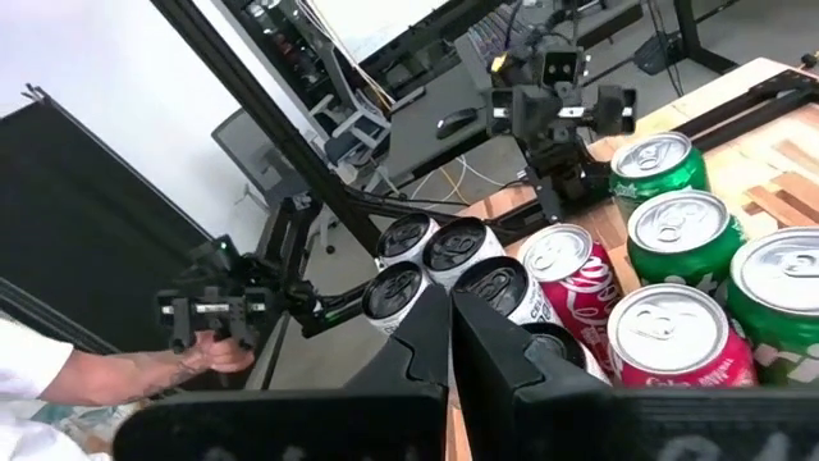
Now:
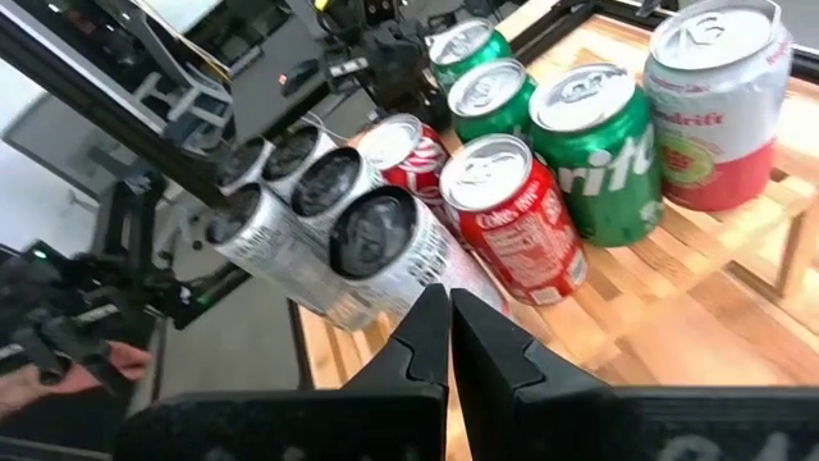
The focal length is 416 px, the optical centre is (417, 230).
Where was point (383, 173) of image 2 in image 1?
[541, 283]
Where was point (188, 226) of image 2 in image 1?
[327, 230]
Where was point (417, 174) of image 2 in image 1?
[578, 294]
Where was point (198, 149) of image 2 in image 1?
[350, 165]
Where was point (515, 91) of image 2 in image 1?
[712, 235]
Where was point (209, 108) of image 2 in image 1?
[366, 130]
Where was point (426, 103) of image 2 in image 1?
[582, 175]
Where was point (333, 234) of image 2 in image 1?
hidden
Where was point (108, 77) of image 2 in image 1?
[293, 94]
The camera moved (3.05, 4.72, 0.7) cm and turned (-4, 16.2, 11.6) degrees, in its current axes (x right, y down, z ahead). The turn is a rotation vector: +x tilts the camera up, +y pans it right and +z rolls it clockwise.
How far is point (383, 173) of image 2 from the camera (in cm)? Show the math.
Same point in image 1: (541, 283)
Lens distortion: small
With the camera's turn undone = (541, 283) rotated by (4, -16.2, -11.6) degrees = (425, 239)
Shift in y = 239 - 173 = 66 px
Pixels from centre = 239 - 230 = 9 px
Depth = (focal length * move down - pixels from centre * move ahead) / shift = (416 * 4.72 - 9 * 0.7) / 66 = (1963.52 - 6.3) / 66 = 1957.22 / 66 = 29.7 cm
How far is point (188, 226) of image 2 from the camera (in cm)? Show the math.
Same point in image 1: (327, 230)
Lens distortion: small
With the camera's turn undone = (327, 230) rotated by (4, -16.2, -11.6) degrees = (192, 232)
Shift in y = 232 - 226 = 6 px, too small to triangulate
Estimated depth ~ 302.1 cm
